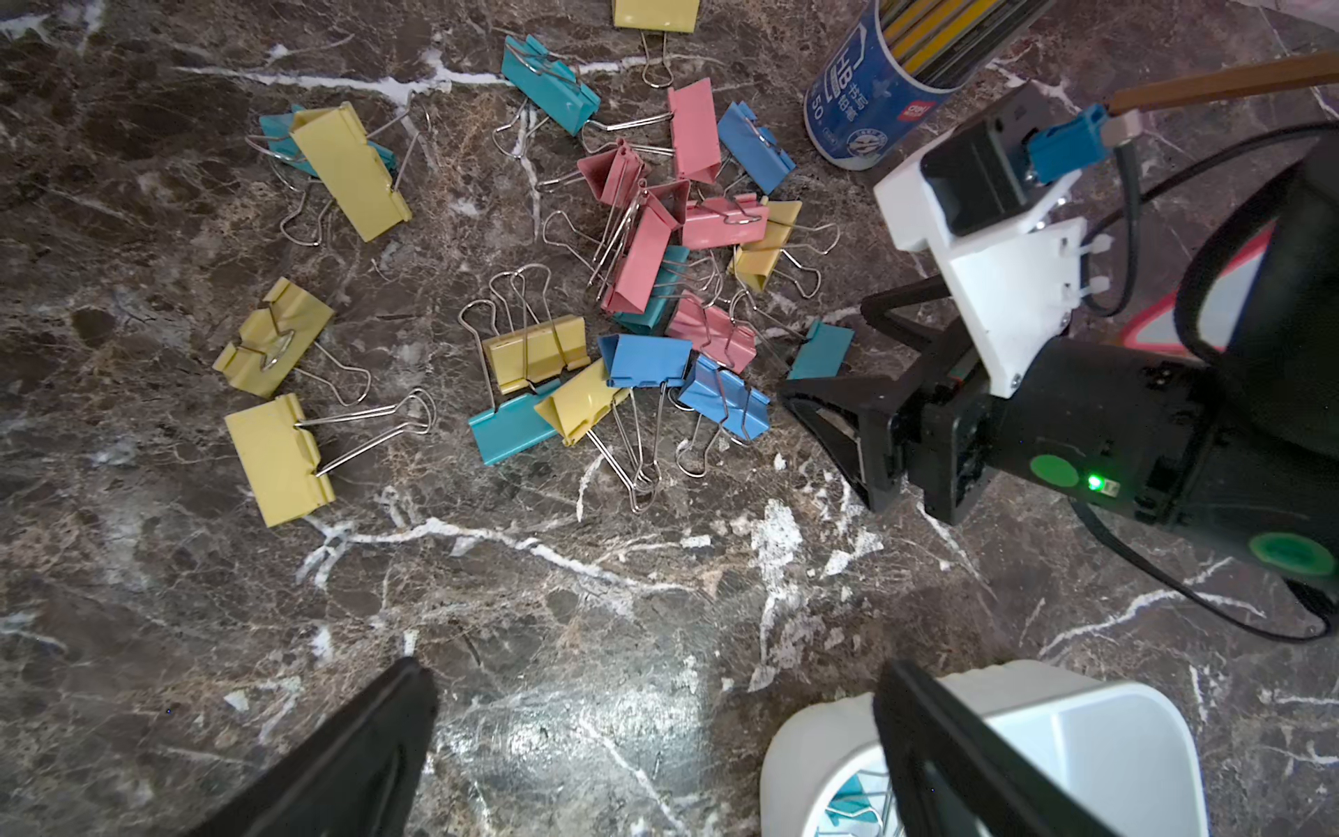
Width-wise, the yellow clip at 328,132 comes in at 27 mm.
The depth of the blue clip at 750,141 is 284 mm.
